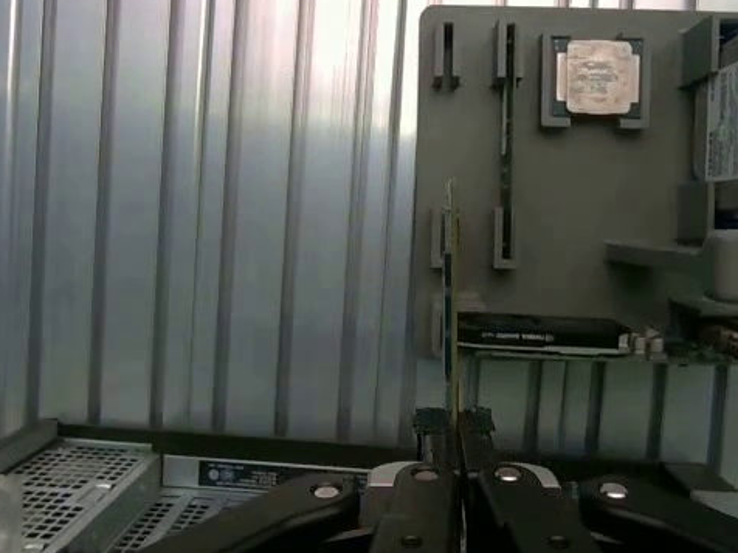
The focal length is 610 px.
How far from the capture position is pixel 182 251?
15.25 inches

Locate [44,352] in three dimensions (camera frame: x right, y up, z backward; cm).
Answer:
(-20.2, -4.7, -39.7)

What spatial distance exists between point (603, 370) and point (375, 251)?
0.162 meters

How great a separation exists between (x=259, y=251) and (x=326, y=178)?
0.200 ft

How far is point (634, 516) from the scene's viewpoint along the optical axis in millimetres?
94

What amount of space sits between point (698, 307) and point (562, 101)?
14.2cm

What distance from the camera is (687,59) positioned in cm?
34.1

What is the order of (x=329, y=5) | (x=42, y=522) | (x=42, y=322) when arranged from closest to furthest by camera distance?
(x=42, y=522) → (x=329, y=5) → (x=42, y=322)

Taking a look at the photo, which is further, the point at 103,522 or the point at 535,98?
the point at 535,98

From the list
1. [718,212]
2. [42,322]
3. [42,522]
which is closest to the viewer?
[42,522]

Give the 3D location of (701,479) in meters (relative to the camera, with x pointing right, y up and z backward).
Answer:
(0.191, -0.117, -0.341)

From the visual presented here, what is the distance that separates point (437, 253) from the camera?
1.159 feet

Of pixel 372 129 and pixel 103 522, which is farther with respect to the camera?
pixel 372 129

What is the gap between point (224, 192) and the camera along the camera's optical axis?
38.3cm

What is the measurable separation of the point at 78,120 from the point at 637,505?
38.9 centimetres

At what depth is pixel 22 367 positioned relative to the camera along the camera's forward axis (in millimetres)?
399

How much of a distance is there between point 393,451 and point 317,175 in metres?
0.174

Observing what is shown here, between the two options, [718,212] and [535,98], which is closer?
[718,212]

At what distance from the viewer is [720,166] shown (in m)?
0.316

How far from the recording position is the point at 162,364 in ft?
1.290

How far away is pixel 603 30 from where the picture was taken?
350 mm

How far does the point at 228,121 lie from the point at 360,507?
0.317 metres

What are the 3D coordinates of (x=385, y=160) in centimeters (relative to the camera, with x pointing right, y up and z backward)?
(1.0, 7.2, -37.4)
